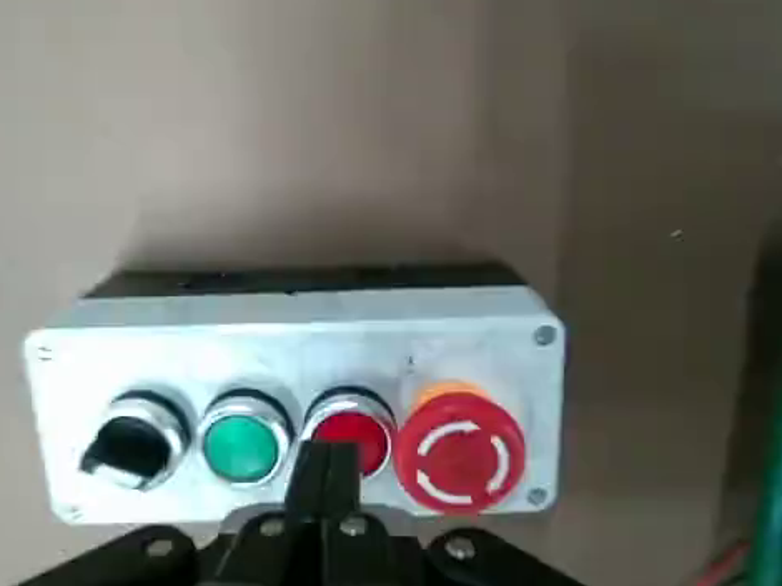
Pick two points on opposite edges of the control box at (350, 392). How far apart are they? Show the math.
Actual size ≈ 16.9 cm
Edge pixels: (33, 400), (560, 388)
Size in the image = √((560 - 33)² + (400 - 388)²) = 527 px
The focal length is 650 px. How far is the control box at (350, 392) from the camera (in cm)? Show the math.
Depth = focal length · actual size / size in the image = 650 · 16.9 / 527 = 20.8 cm
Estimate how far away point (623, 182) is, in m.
0.254
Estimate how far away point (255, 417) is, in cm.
19.5
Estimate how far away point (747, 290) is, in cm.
26.4
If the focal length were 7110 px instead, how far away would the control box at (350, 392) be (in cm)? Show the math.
Depth = focal length · actual size / size in the image = 7110 · 16.9 / 527 = 228.0 cm
